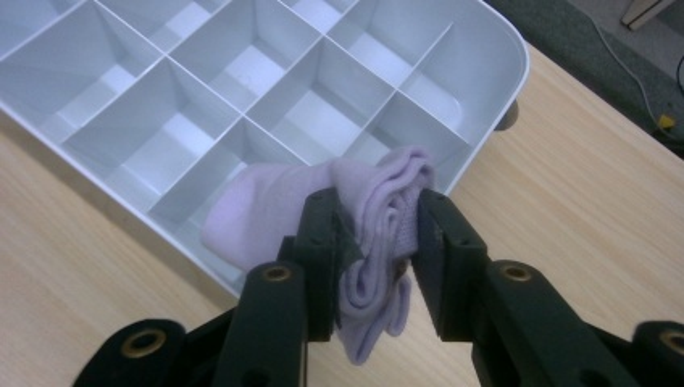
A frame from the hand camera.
Pick the nearer of the rolled lilac sock at column 363, row 218 and the white divided tray at column 499, row 89.
the rolled lilac sock
How far away from the viewer does the point at column 363, row 263 sit? Round it.
9 centimeters
Between the point at column 429, row 229 and the point at column 149, row 307, which is further from where the shot was taken?
the point at column 149, row 307
What is the depth value of the point at column 387, row 242? Round it.
9 centimeters
Is it the point at column 141, row 105 or the point at column 642, row 24 that's closer to the camera?
the point at column 141, row 105
How far apart, point to point, are the white divided tray at column 499, row 89 and the point at column 363, row 263? Round it.
21 centimeters
Along the viewing direction, how far away is the point at column 462, row 162? Round it.
21 centimeters
